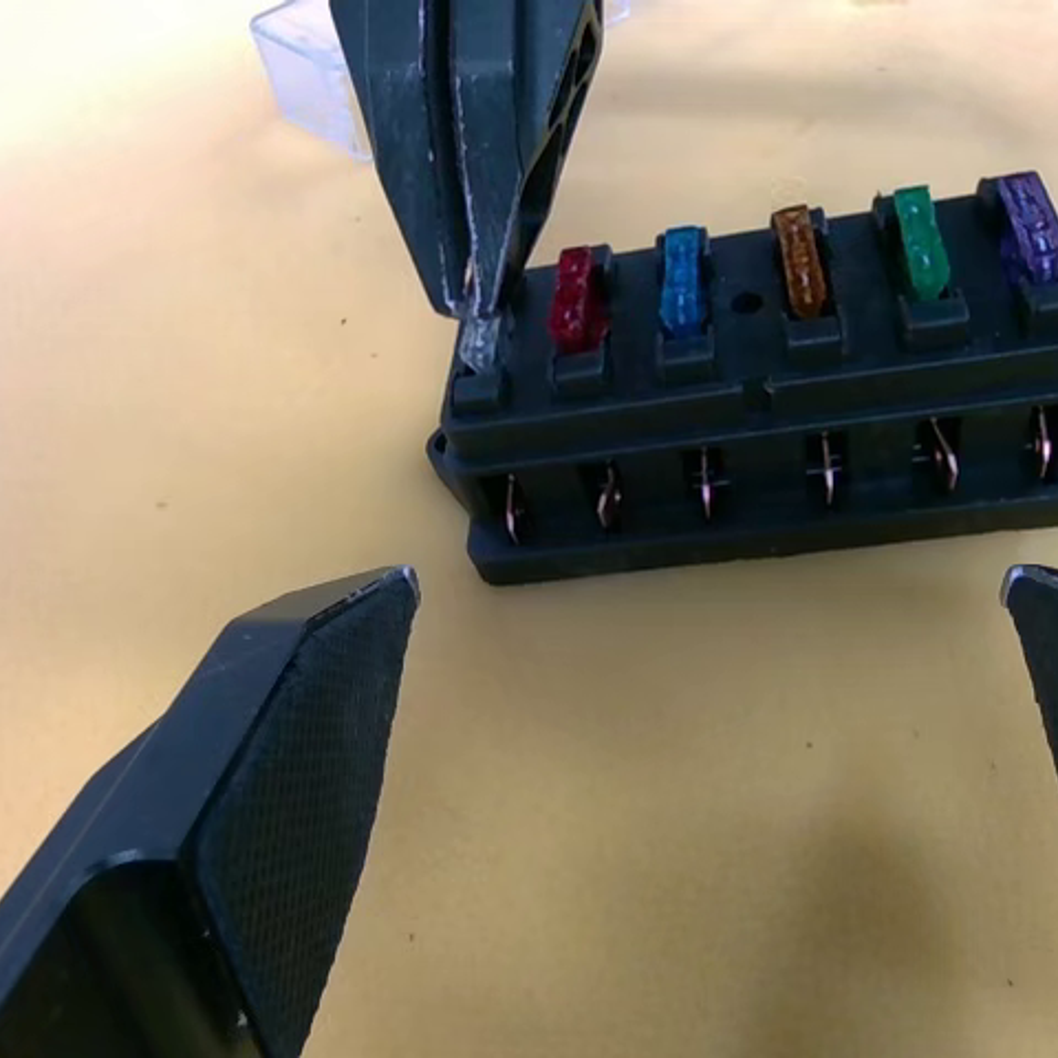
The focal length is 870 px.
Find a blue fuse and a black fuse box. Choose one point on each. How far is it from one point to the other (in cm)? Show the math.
Blue fuse: at (682, 296), depth ≈ 12.3 cm
Black fuse box: at (898, 417), depth ≈ 12.1 cm
Difference across the image ≈ 3.5 cm
Depth difference = 12.3 − 12.1 = 0.2 cm
Total distance = √(difference across the image² + depth difference²) = √(3.5² + 0.2²) = 3.5 cm
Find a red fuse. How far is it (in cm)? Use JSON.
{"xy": [578, 320], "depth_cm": 12.2}
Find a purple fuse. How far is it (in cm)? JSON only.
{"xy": [1034, 243], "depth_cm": 11.9}
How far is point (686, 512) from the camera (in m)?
0.132
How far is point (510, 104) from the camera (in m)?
0.106
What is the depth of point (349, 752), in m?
0.080
